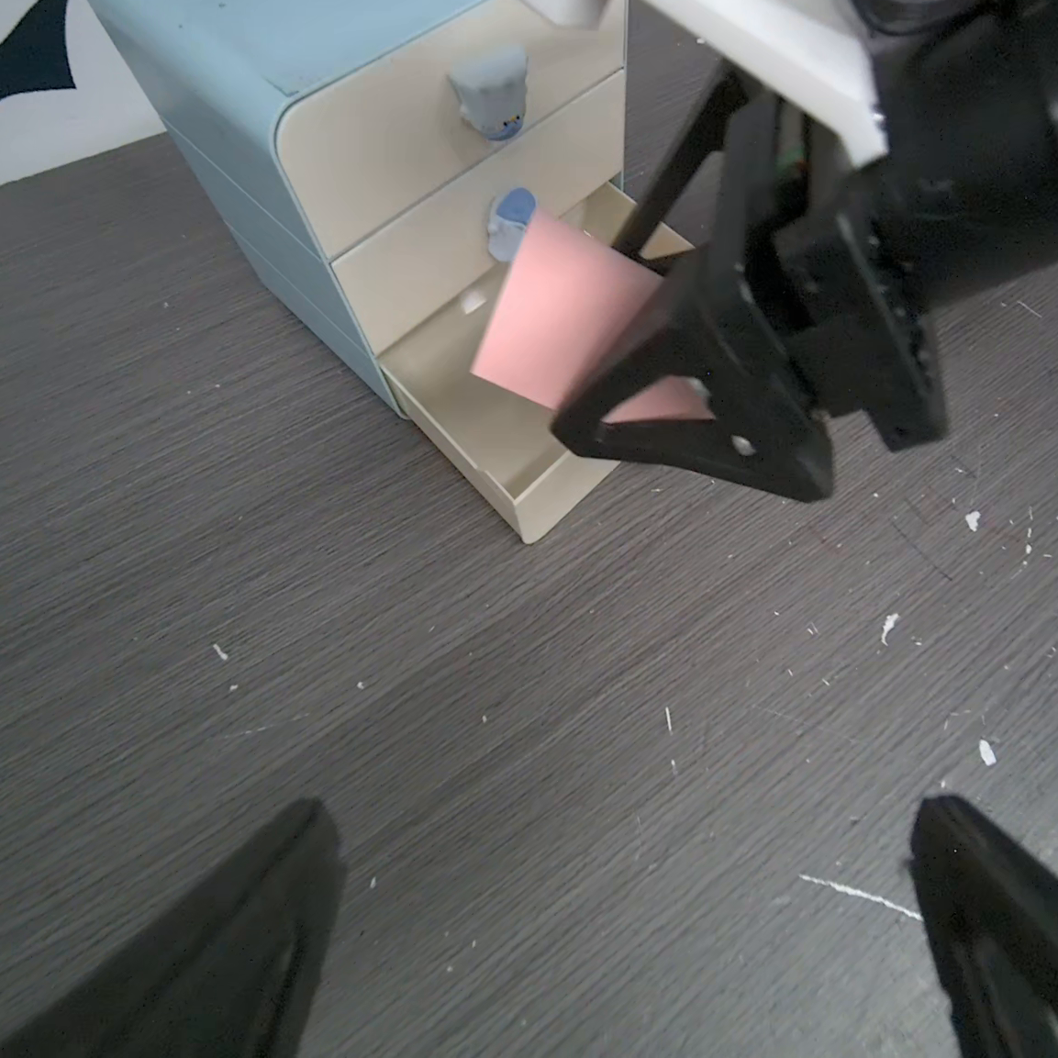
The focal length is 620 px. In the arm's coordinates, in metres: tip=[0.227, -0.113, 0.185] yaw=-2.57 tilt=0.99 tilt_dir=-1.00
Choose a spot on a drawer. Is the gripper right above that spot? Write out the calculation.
Drawer: at (374, 142)
Where the gripper would land: (613, 855)
Gap right in the image: about -0.084 m
Gap up in the image: about 0.204 m
Image right, in the arm's axes = (cos(yaw), sin(yaw)) = (cos(-2.57), sin(-2.57)) = (-0.841, -0.541)
Image up, in the arm's axes = (-sin(yaw), cos(yaw)) = (0.541, -0.841)
Move = gap right * image right + gap up * image up = -0.084 * (-0.841, -0.541) + 0.204 * (0.541, -0.841) = (0.181, -0.126) m
Target = tip + move = (0.227, -0.113) + (0.181, -0.126) = (0.408, -0.239) m
Length of the move = sqrt(0.181^2 + (-0.126)^2) = 0.221 m
Lined up (within 0.02 m)? 0.221 >= 0.02, so no
